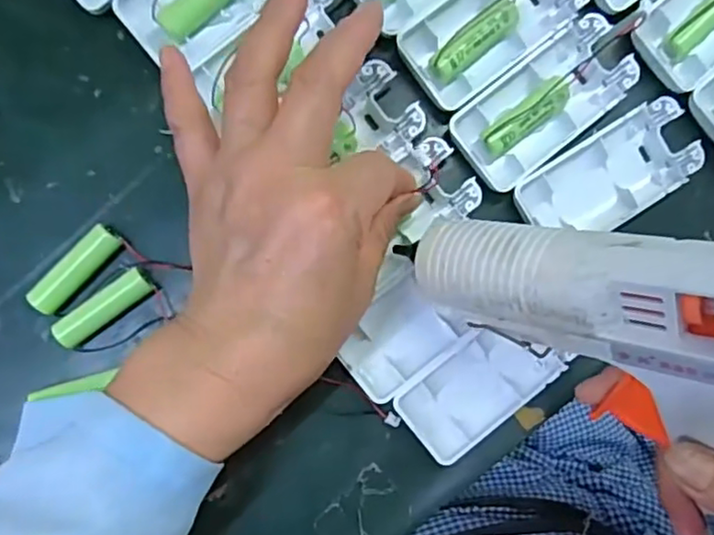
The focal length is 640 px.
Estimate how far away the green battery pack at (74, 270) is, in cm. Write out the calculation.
Edges: (34, 310), (113, 231)
True size ≈ 5.3 cm
Apparent size = √((113 - 34)² + (310 - 231)²) = 112 px
Depth = focal length · true size / apparent size = 640 · 5.3 / 112 = 30.3 cm
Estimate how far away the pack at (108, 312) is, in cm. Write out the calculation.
Edges: (56, 342), (147, 276)
True size ≈ 5.4 cm
Apparent size = √((147 - 56)² + (342 - 276)²) = 112 px
Depth = focal length · true size / apparent size = 640 · 5.4 / 112 = 30.9 cm
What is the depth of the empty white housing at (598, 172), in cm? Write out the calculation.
Edges: (520, 215), (682, 112)
True size ≈ 9.8 cm
Apparent size = √((682 - 520)² + (215 - 112)²) = 192 px
Depth = focal length · true size / apparent size = 640 · 9.8 / 192 = 32.7 cm
